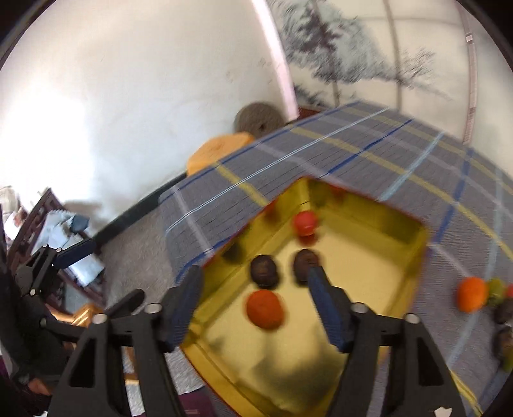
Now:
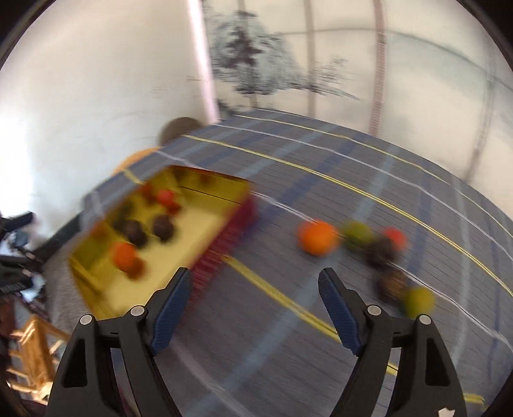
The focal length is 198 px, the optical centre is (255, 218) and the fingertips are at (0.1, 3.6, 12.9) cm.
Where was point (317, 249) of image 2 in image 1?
[470, 307]
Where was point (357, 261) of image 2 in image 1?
[487, 316]
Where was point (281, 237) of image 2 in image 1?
[433, 286]
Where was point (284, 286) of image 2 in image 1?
[443, 348]
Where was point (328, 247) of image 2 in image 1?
[479, 306]
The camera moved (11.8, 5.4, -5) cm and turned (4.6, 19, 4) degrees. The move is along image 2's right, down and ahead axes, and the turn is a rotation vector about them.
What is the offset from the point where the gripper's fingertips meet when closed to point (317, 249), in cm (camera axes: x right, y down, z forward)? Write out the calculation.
Same point in image 1: (470, 307)
Lens distortion: too large to triangulate
Depth ≈ 19.8 cm
Right of the camera ≈ 6.5 cm
Down from the camera ≈ 3.2 cm
Offset = (right, down, depth) - fingertips = (6.5, 3.2, 19.8) - (0.1, 3.6, 12.9) = (6.4, -0.4, 6.9) cm
Between the fingers? no
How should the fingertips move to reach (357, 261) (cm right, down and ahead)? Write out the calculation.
Same point in image 1: (487, 316)
Lens distortion: too large to triangulate
Depth ≈ 20.1 cm
Right of the camera ≈ 11.7 cm
Down from the camera ≈ 4.9 cm
Offset = (right, down, depth) - fingertips = (11.7, 4.9, 20.1) - (0.1, 3.6, 12.9) = (11.6, 1.3, 7.2) cm
Between the fingers? no
